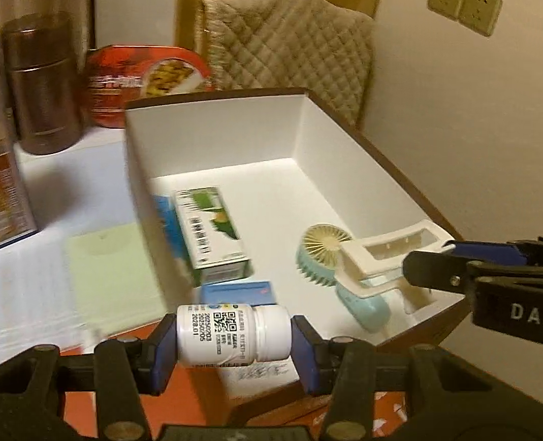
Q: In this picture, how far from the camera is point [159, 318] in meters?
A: 0.337
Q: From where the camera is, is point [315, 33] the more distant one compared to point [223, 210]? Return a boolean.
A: True
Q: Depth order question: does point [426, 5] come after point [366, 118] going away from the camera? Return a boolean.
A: False
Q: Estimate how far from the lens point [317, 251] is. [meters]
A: 0.386
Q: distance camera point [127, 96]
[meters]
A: 0.523
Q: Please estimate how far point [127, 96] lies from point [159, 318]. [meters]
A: 0.355
